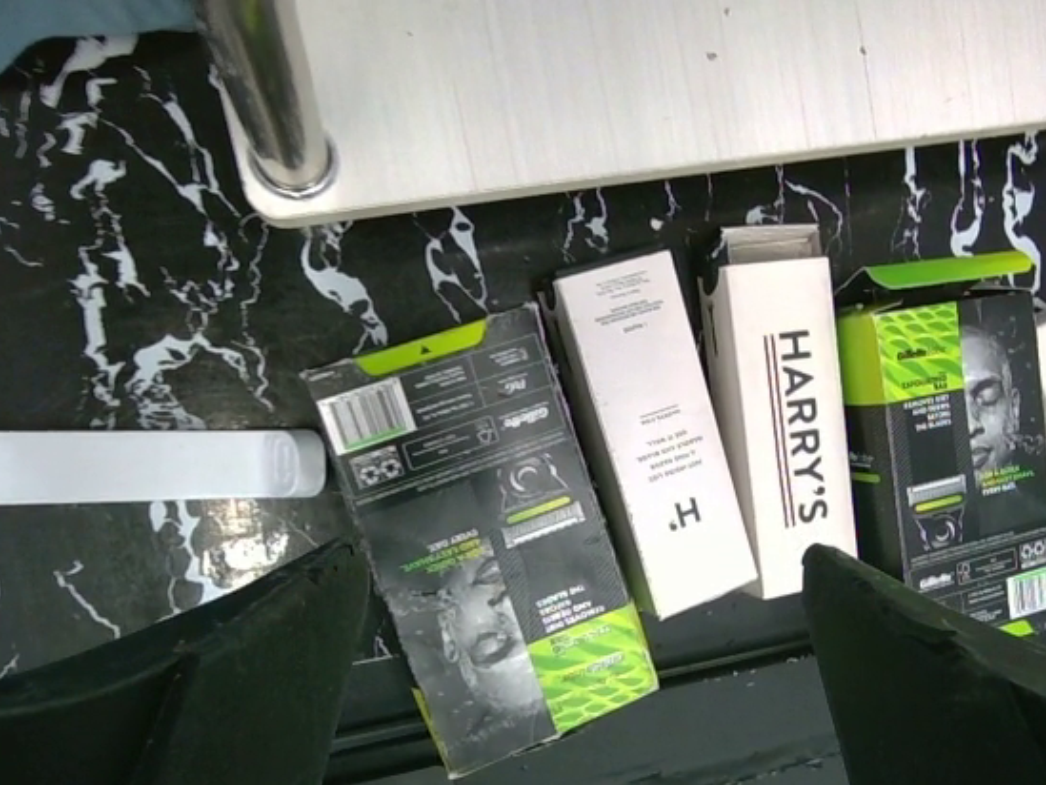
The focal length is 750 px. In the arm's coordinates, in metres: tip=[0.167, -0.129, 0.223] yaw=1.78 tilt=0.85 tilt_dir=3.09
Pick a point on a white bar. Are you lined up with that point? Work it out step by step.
White bar: at (35, 467)
Spot straight below the gripper: (482, 487)
Error right in the picture ≈ -0.172 m
Error up in the picture ≈ 0.007 m
Picture right, in the arm's axes = (cos(yaw), sin(yaw)) = (cos(1.78), sin(1.78)) = (-0.208, 0.978)
Picture up, in the arm's axes = (-sin(yaw), cos(yaw)) = (-0.978, -0.208)
Move = error right × picture right + error up × picture up = -0.172 × (-0.208, 0.978) + 0.007 × (-0.978, -0.208) = (0.029, -0.170) m
Target = tip + move = (0.167, -0.129) + (0.029, -0.170) = (0.196, -0.299) m
Distance to move = √(0.029² + (-0.170)²) = 0.172 m
Lined up (within 0.02 m)? 0.172 ≥ 0.02, so no
